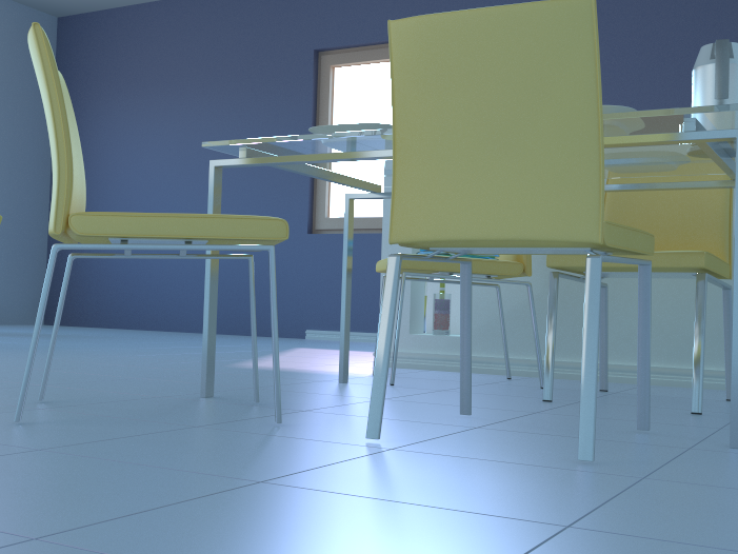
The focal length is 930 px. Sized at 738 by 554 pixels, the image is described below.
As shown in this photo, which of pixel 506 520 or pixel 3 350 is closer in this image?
pixel 506 520

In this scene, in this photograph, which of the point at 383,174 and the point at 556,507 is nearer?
the point at 556,507

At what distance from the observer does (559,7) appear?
1.41 meters

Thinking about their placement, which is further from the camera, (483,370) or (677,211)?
(483,370)

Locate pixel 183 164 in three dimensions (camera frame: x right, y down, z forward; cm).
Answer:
(-137, -83, 689)

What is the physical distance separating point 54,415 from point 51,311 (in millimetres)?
6067

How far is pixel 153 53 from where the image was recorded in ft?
23.3

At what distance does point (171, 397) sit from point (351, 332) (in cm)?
401

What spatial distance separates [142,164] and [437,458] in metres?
6.09

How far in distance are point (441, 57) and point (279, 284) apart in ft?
16.4

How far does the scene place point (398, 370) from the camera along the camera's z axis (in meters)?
3.39

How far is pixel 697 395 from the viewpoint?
2.15 m

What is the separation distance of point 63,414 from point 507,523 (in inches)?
42.1

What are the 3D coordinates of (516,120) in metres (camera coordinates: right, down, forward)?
(0.23, -0.25, 1.47)

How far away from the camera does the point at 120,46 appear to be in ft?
23.8

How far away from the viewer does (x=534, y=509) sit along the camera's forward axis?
1.05 metres

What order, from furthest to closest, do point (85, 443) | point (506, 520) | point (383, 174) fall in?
point (383, 174) → point (85, 443) → point (506, 520)

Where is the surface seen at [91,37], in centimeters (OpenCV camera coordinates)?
(-220, -190, 741)

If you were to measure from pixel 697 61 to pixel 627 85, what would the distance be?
3468 millimetres

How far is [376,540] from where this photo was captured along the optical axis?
2.89ft

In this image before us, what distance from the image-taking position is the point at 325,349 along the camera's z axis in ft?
16.1

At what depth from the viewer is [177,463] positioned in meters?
1.26

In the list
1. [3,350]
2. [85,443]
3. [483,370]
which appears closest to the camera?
[85,443]
